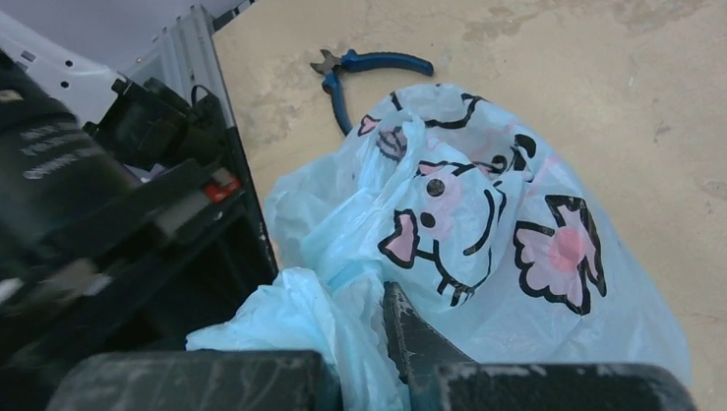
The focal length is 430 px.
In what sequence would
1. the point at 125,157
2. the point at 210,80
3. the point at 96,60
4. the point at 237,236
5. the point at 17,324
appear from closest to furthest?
1. the point at 17,324
2. the point at 237,236
3. the point at 125,157
4. the point at 210,80
5. the point at 96,60

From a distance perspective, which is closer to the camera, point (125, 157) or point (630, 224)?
point (630, 224)

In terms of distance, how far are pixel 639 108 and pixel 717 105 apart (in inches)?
2.10

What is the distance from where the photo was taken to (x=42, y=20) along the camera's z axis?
0.627m

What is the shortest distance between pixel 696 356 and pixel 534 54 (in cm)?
28.8

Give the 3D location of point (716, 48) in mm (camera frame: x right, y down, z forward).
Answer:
(288, -128, 333)

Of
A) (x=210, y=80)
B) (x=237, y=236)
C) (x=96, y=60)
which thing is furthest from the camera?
(x=96, y=60)

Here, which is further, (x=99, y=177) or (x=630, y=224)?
(x=630, y=224)

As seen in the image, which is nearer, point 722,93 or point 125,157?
point 722,93

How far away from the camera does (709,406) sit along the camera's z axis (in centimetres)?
26.0

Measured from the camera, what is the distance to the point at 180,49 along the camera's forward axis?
0.669 meters

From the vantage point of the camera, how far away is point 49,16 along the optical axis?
62.8cm

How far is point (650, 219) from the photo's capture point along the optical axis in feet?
1.026

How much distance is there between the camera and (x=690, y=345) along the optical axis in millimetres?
276

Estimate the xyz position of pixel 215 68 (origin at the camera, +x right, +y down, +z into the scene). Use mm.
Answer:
(-206, -192, 615)

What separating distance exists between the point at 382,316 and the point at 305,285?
0.069 feet

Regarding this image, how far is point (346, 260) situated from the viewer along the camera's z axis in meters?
0.137

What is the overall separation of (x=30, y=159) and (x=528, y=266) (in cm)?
16.6

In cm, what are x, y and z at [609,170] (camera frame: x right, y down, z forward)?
(20.2, -2.9, 33.9)

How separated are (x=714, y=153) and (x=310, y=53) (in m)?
0.436

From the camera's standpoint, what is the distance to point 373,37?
50.7 centimetres

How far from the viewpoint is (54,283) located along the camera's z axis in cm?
10.7

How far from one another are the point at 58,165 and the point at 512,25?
0.419 metres
